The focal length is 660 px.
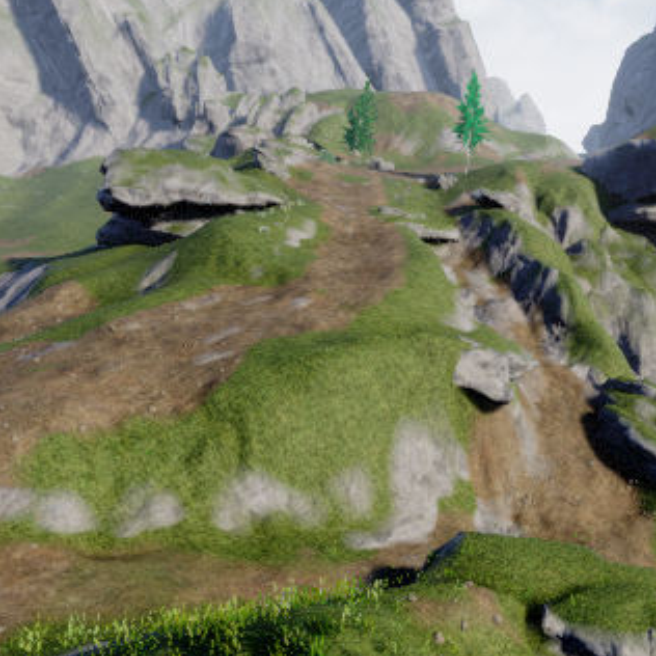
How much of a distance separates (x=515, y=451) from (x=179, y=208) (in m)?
34.0

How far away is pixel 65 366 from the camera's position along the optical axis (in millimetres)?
32128

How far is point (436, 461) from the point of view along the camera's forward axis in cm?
3038

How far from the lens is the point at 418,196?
213ft

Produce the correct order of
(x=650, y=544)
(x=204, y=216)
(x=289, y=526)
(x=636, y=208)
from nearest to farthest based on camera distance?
(x=289, y=526) → (x=650, y=544) → (x=204, y=216) → (x=636, y=208)

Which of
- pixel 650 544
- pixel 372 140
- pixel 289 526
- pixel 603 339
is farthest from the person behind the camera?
pixel 372 140

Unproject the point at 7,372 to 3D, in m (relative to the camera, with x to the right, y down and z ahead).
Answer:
(-13.54, 1.93, 32.42)

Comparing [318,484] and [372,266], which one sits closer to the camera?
[318,484]

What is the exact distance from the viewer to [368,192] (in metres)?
63.4

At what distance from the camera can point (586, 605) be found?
1834 cm

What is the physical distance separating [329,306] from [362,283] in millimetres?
3716

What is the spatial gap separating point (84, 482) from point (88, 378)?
6115 mm

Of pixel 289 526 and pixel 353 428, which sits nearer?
pixel 289 526

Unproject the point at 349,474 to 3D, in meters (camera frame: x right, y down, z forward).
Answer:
(1.07, 6.14, 28.33)

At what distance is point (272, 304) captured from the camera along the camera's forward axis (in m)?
38.4

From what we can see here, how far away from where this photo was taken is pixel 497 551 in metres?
20.9

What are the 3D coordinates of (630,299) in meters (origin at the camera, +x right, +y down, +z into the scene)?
(25.24, -2.34, 51.89)

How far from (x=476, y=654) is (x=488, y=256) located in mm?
38906

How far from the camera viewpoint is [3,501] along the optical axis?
2477cm

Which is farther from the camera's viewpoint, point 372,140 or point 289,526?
point 372,140

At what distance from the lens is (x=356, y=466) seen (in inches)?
1124

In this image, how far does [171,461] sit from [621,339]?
125ft

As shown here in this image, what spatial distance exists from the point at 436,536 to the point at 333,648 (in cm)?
1325
